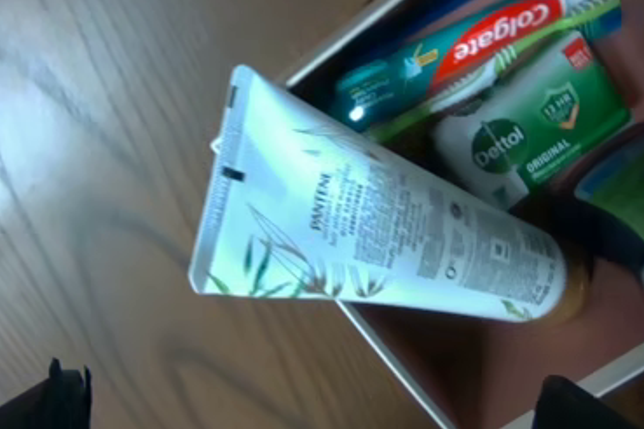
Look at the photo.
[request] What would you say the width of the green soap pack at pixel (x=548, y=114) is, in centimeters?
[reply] 5.2 cm.
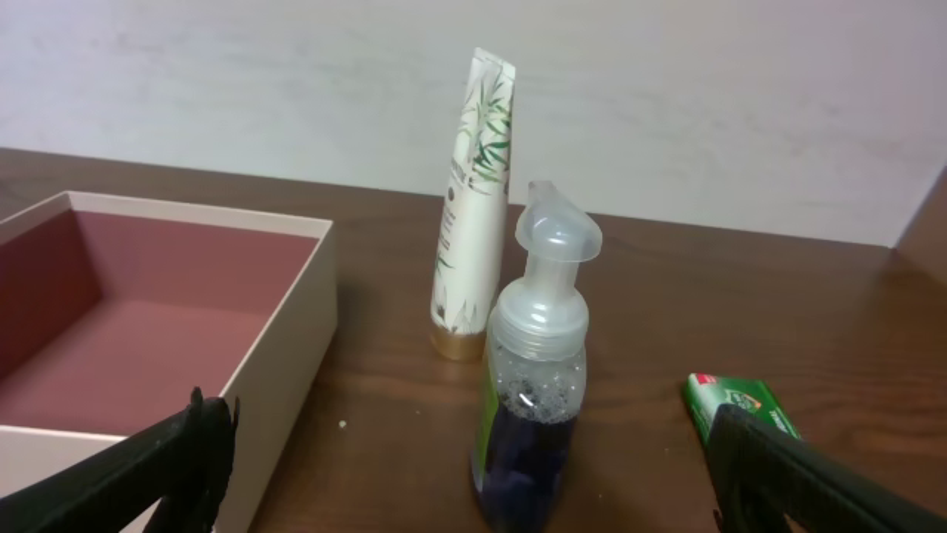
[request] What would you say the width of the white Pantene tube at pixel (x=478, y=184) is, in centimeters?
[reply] 4.0 cm.
